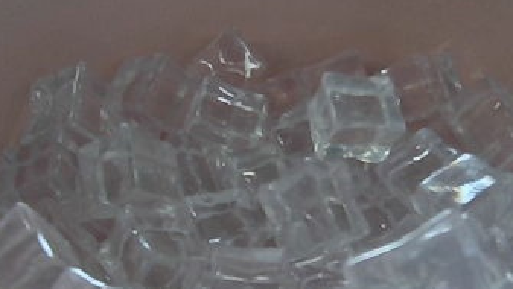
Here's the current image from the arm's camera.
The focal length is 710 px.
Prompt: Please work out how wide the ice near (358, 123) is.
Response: about 31 mm

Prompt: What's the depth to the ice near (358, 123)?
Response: about 234 mm

